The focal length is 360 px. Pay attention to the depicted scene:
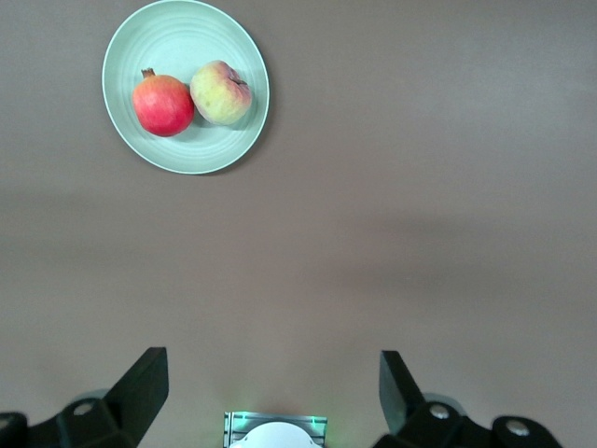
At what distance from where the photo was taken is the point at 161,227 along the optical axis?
0.571m

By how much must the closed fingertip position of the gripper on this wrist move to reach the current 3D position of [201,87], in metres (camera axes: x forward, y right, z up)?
(0.287, -0.114, 0.233)

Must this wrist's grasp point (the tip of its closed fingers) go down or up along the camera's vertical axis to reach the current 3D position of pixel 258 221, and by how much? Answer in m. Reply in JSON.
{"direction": "up", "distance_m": 0.066}

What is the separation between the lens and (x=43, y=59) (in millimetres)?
499

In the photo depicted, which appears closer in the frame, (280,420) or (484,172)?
(484,172)

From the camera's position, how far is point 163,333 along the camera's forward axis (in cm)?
62.5

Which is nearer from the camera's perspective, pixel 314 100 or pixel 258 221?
pixel 314 100

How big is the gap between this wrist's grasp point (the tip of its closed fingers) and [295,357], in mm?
512

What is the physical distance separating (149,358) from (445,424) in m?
0.104

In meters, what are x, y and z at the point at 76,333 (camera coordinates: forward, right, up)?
(0.619, -0.388, -0.187)

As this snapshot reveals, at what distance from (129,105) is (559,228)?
69.6 cm

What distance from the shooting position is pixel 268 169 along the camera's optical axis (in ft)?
1.805

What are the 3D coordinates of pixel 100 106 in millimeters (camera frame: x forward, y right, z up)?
(519, -291, 172)

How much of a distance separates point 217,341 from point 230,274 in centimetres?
13.0

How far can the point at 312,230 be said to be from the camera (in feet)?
1.900

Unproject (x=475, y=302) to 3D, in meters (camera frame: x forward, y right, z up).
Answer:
(0.623, 0.303, -0.134)

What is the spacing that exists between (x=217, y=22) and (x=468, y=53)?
1.159 ft

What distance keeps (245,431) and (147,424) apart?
0.648 m

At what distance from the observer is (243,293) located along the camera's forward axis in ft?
1.991

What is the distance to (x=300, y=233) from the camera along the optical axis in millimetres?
580

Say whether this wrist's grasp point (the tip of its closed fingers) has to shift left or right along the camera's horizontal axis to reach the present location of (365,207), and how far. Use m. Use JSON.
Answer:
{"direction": "right", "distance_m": 0.112}

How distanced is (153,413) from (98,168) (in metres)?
0.506

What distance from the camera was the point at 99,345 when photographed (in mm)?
628

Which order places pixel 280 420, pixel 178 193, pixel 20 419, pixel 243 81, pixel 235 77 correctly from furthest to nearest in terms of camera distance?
pixel 280 420 → pixel 178 193 → pixel 243 81 → pixel 235 77 → pixel 20 419

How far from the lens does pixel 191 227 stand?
57.2 centimetres

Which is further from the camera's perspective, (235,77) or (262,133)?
(262,133)

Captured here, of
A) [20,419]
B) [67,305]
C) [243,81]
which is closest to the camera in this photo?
[20,419]
